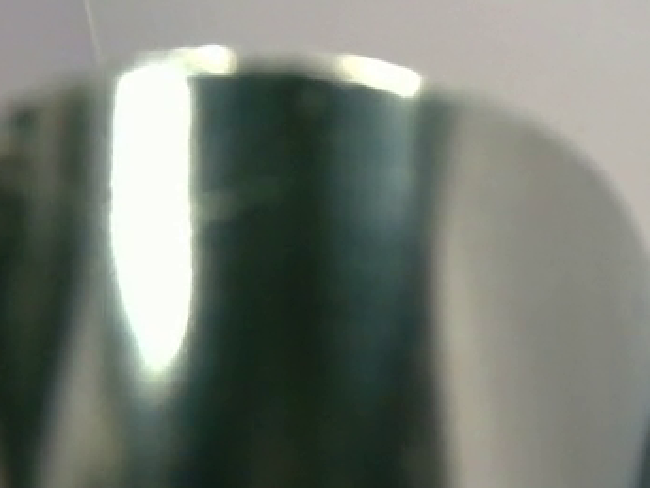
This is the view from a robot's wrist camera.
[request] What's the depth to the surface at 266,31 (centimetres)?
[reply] 69.8 centimeters.
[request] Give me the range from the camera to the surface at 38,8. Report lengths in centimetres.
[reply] 75.7 centimeters.
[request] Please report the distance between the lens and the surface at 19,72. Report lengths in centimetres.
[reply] 76.0 centimeters.
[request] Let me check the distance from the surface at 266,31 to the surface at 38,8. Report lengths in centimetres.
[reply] 20.3 centimeters.
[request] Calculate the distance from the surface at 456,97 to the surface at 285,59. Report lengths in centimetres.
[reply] 15.7 centimeters.
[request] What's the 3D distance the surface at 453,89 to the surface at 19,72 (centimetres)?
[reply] 37.8 centimeters.
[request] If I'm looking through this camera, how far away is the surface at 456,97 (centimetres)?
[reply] 62.4 centimeters.
